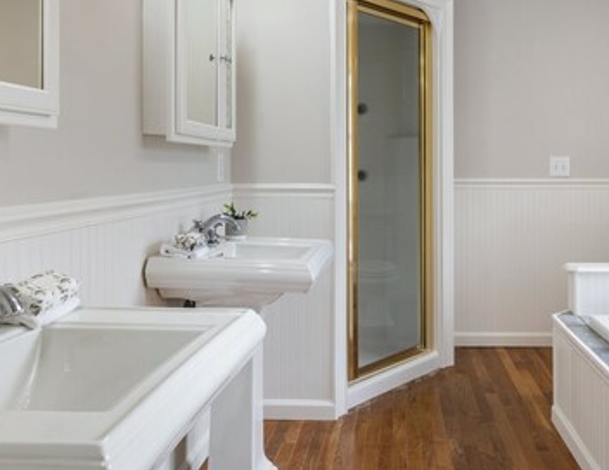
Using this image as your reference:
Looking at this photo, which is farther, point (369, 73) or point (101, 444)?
point (369, 73)

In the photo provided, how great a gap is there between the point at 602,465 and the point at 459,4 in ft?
8.62

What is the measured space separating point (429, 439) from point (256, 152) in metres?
1.41

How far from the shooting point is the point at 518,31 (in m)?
3.43

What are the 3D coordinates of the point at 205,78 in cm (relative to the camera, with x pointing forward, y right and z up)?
(219, -35, 57)

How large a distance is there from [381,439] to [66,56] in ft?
6.12

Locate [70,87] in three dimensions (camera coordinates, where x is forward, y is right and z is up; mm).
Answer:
(1537, -565, 367)

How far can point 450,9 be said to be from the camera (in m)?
3.10

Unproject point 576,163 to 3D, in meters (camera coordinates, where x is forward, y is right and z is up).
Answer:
(3.49, 1.66, 0.43)

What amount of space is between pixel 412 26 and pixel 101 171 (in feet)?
6.49

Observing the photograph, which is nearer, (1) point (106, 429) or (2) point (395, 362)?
(1) point (106, 429)

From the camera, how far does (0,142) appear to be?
1.31 meters

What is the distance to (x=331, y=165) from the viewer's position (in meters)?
2.67

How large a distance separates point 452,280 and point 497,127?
100 cm

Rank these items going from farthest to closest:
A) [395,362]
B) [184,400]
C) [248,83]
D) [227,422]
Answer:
[395,362] > [248,83] > [227,422] > [184,400]

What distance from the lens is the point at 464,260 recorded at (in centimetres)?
366

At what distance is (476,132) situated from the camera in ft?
11.6

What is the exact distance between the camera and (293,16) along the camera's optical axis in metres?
2.62

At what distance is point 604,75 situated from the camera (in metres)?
3.39

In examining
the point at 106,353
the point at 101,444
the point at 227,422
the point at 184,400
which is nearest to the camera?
the point at 101,444

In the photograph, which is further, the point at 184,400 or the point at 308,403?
the point at 308,403

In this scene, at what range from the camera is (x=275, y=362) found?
281 centimetres

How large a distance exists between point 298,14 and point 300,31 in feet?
0.25
